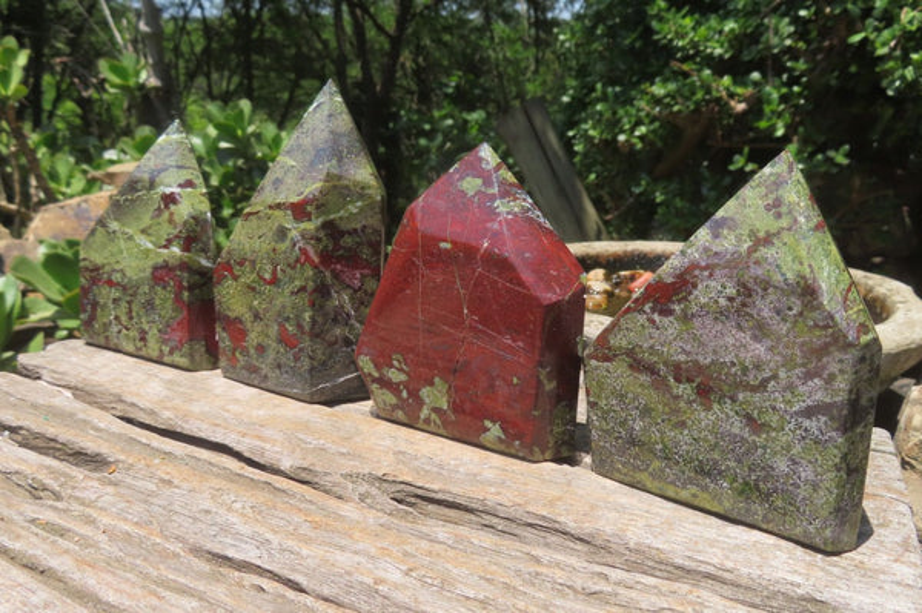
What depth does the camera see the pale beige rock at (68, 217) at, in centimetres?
Around 214.2 centimetres.
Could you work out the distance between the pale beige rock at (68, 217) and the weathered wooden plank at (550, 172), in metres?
0.982 metres or so.
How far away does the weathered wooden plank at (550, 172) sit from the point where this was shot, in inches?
About 101.1 inches from the camera.
